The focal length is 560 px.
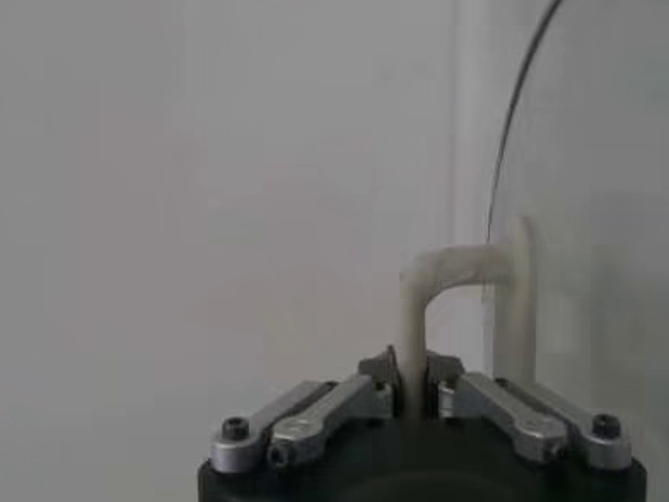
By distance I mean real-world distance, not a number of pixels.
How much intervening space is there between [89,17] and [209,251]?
222mm

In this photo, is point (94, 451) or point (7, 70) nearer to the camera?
point (7, 70)

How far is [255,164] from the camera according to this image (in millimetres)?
505

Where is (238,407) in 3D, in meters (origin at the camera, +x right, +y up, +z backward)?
(-0.089, -0.146, -0.538)

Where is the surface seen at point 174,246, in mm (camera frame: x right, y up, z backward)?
(-142, 4, -516)

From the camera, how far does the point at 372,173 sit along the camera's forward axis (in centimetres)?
50.8

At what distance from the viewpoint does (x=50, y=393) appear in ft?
1.763

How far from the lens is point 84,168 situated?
504 mm

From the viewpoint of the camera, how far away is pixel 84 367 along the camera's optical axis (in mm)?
533

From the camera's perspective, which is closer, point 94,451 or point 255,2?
point 255,2

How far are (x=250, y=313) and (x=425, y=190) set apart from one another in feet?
0.647

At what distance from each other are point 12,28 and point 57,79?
54 mm

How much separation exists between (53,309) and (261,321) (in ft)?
0.612

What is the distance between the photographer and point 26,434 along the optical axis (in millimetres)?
544

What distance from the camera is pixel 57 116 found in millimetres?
497

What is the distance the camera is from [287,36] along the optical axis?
487mm

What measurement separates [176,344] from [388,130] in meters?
0.275

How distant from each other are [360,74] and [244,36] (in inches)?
4.15

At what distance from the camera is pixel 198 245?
51.6 cm

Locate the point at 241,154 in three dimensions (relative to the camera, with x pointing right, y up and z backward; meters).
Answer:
(-0.082, 0.086, -0.504)
